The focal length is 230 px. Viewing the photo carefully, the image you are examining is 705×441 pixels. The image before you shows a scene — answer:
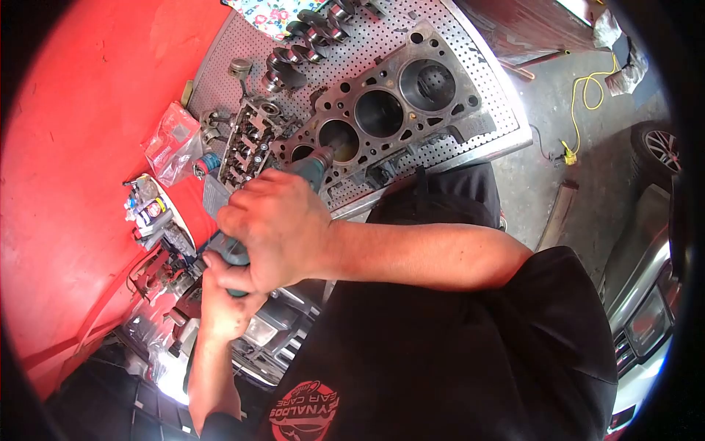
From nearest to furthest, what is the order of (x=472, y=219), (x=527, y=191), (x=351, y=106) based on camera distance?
(x=351, y=106) → (x=472, y=219) → (x=527, y=191)

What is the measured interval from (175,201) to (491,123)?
120.2 cm

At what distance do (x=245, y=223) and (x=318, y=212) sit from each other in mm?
70

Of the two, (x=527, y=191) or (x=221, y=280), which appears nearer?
(x=221, y=280)

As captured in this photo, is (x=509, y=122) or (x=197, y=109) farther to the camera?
(x=197, y=109)

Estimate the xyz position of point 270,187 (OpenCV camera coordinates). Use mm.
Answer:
(-62, -34, 182)

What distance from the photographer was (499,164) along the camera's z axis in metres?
0.960

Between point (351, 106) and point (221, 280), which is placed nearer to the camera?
point (221, 280)

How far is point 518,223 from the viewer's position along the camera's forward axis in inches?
42.89

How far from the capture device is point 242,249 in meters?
0.174

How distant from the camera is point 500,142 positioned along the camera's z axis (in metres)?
0.434

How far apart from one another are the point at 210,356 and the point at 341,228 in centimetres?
22.3

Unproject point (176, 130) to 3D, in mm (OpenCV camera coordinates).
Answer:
(-726, -421, 706)

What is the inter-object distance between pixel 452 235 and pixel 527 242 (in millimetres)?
1398

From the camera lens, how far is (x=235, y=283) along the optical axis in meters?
0.168

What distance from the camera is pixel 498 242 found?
0.195m

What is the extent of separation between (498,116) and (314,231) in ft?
1.626

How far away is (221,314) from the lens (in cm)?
20.4

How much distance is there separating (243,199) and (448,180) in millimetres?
433

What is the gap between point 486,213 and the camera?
0.385 m

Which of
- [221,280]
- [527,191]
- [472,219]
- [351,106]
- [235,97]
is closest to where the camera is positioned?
[221,280]

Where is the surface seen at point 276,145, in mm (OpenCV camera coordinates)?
(-128, -155, 393)

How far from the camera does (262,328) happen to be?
1538 millimetres
